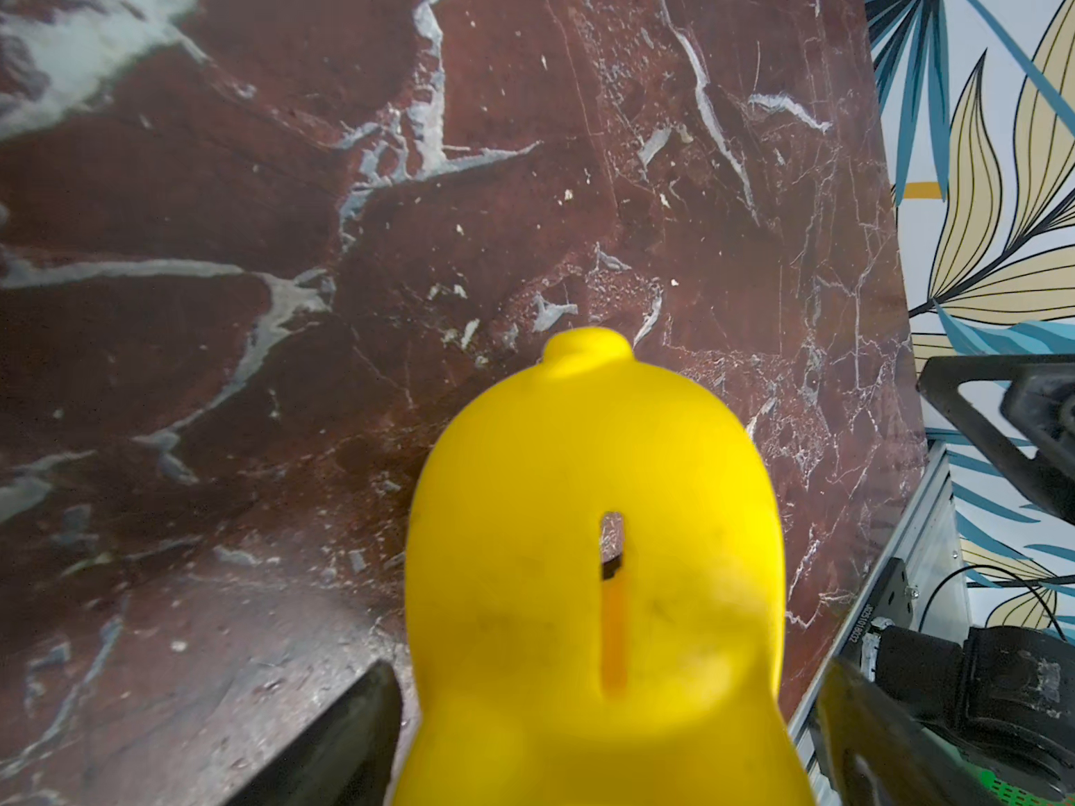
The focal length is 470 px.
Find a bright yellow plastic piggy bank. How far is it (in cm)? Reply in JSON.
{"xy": [603, 718], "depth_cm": 8.1}
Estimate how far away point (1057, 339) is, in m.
0.492
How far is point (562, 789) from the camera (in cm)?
7.7
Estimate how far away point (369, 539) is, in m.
0.153
